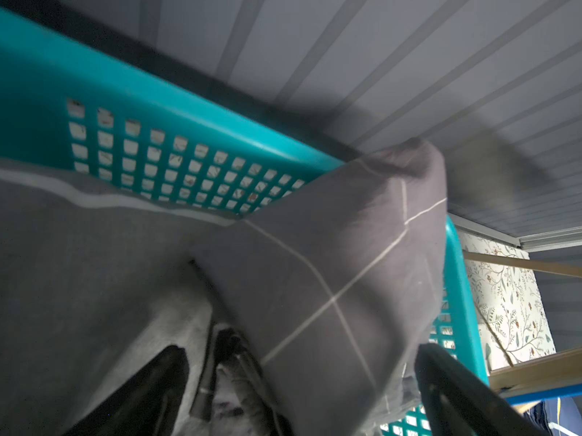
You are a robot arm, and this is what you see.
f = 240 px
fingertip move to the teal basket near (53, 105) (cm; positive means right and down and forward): (-10, -8, 5)
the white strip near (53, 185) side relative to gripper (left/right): left
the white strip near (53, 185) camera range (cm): 9
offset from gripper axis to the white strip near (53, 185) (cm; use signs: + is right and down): (-9, -6)
